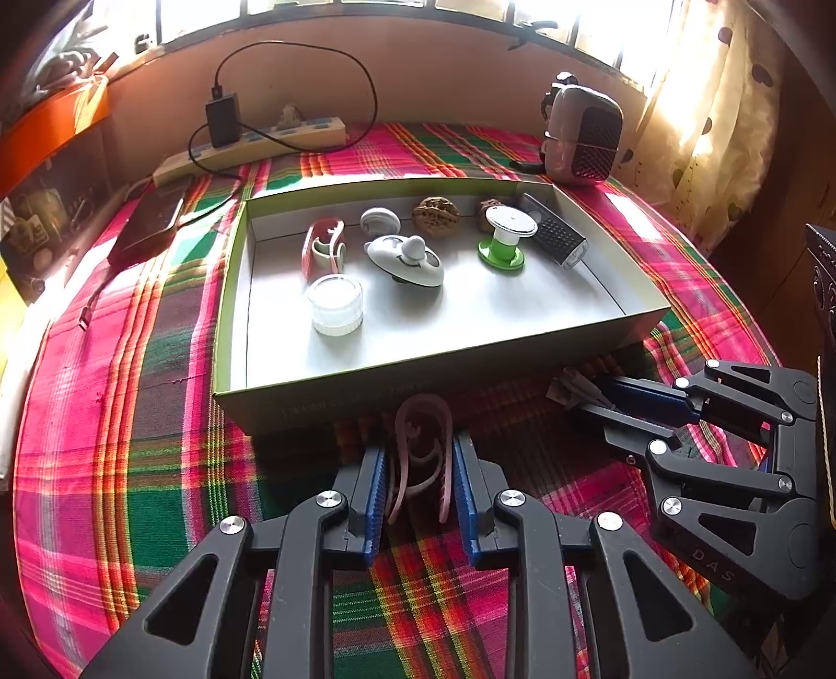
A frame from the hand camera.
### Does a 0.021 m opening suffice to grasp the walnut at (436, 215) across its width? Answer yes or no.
No

